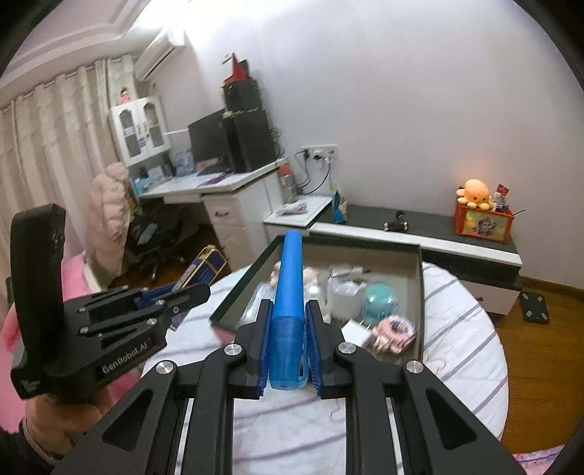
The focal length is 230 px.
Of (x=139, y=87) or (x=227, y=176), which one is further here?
(x=139, y=87)

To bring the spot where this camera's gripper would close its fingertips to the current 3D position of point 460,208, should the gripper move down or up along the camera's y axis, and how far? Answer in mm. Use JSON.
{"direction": "up", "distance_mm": 247}

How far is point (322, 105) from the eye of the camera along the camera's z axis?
1118 mm

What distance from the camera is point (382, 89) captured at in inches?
35.06

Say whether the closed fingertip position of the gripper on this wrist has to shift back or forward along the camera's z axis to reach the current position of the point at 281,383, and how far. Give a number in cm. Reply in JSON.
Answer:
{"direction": "back", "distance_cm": 4.4}

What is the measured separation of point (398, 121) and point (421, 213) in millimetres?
536

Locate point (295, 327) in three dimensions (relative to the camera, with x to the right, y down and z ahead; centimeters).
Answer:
(0.3, 3.4, 9.6)

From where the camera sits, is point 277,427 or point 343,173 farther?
point 343,173

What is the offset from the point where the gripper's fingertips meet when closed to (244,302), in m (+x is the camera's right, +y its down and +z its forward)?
(-0.073, 0.048, 0.231)

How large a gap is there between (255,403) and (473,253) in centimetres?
104.4

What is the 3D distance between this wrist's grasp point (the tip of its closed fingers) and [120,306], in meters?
0.140

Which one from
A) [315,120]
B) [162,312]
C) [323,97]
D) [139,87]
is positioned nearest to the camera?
[162,312]

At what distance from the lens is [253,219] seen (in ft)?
4.232

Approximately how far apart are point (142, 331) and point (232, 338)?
0.644 ft

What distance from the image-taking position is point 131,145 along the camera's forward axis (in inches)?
66.26

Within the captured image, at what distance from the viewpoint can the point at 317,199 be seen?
1.445 m

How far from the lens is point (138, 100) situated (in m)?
1.565

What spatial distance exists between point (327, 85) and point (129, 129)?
1.938 meters

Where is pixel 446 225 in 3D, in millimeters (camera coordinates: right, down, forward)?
(850, -139, 987)

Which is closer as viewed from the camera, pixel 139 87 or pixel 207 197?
pixel 207 197

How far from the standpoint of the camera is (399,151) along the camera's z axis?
104.3 cm

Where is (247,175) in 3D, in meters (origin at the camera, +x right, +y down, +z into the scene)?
(-0.228, -0.430, 1.216)

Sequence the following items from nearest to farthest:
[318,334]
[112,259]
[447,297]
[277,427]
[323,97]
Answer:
[318,334] < [277,427] < [447,297] < [323,97] < [112,259]

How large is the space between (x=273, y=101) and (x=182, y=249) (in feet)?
5.586

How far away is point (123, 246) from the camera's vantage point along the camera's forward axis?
1.466 metres

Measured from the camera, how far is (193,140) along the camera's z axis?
1581 mm

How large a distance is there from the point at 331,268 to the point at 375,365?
321mm
